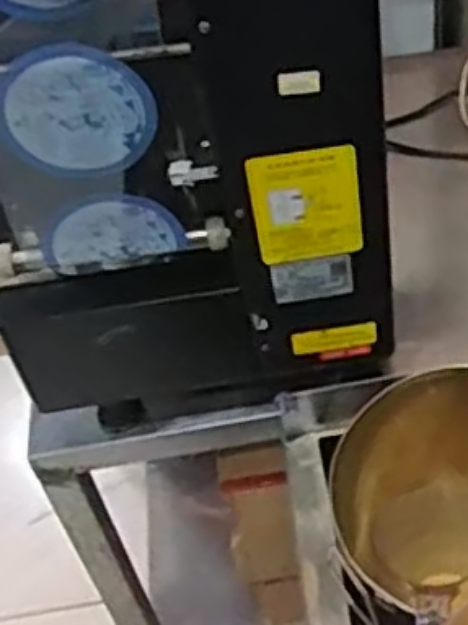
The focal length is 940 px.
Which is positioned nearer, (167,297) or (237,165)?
(237,165)

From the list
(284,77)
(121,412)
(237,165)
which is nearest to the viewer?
(284,77)

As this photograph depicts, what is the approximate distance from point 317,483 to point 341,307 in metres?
0.156

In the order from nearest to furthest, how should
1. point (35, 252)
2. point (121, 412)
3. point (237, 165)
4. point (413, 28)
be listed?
point (237, 165), point (35, 252), point (121, 412), point (413, 28)

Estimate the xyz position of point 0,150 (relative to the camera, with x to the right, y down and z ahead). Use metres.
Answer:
(-0.175, -0.124, 0.740)

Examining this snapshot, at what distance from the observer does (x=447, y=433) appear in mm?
872

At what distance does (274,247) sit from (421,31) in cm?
70.7

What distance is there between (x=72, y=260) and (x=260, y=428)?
0.273 meters

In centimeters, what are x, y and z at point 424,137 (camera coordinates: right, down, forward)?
(25.3, -23.3, 122.1)

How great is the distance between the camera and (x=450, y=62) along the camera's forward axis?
4.545 ft

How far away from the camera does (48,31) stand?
0.671 meters

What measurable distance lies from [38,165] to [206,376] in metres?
0.270

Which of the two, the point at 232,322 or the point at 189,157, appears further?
the point at 232,322

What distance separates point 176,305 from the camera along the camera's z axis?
84.4cm

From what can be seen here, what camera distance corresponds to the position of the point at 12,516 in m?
1.785

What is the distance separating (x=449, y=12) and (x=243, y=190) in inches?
29.32

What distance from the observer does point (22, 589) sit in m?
1.684

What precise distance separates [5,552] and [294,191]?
1.195 metres

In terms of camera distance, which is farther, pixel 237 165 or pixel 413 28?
pixel 413 28

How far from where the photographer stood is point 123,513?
172.5 cm

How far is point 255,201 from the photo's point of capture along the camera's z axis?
74.6 cm

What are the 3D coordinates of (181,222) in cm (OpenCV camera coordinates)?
(-4.2, -7.5, 78.9)

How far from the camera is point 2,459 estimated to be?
6.210 ft
